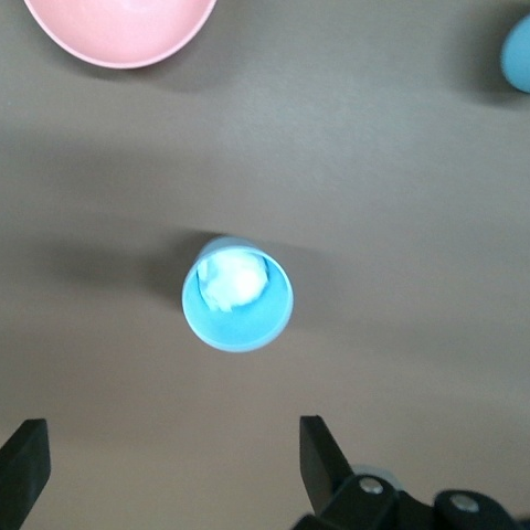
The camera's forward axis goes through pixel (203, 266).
Starting at the gripper's fingertips, how far do you go along each camera axis (x right, y down, z forward) to get to the sky-blue plastic cup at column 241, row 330? Answer in centimeters as x, y, z. (4.0, -1.1, 16.6)
